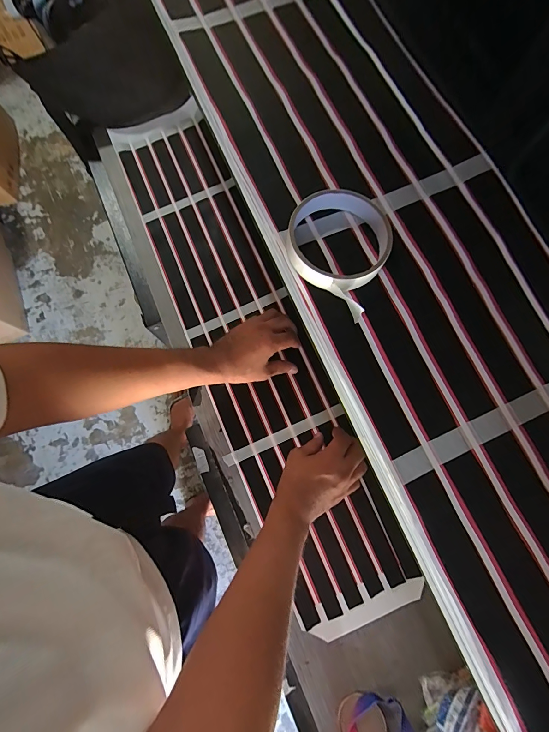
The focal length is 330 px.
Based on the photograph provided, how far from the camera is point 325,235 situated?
290 millimetres

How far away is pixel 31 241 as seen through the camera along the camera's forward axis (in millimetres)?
1592

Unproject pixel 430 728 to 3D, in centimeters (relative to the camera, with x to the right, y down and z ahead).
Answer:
(20.6, 47.7, 43.8)

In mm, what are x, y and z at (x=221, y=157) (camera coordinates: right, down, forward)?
(-104, -406, 647)

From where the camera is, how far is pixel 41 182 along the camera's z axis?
1.694 metres

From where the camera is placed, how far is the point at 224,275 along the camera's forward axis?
2.062ft

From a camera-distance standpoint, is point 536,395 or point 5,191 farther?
point 5,191

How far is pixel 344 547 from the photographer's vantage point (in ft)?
1.736

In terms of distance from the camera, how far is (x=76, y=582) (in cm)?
29.6

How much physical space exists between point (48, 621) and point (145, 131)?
81.9 centimetres

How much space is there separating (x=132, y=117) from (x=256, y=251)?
1.357 ft

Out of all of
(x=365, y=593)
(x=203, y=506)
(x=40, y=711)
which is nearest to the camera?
(x=40, y=711)

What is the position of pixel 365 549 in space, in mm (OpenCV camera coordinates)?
(143, 289, 525)

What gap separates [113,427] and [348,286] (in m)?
1.353

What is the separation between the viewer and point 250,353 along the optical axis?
0.478 m

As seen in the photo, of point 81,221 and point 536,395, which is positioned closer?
point 536,395

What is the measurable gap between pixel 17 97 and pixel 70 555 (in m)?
2.563

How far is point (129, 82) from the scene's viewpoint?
0.671 metres

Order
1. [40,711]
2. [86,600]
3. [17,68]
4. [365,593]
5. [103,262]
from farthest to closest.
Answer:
[103,262] > [17,68] > [365,593] > [86,600] > [40,711]

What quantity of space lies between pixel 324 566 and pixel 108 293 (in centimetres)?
143.5

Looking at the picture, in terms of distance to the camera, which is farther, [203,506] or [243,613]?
[203,506]

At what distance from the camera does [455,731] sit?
15.48 inches

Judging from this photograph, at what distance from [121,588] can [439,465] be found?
328 millimetres
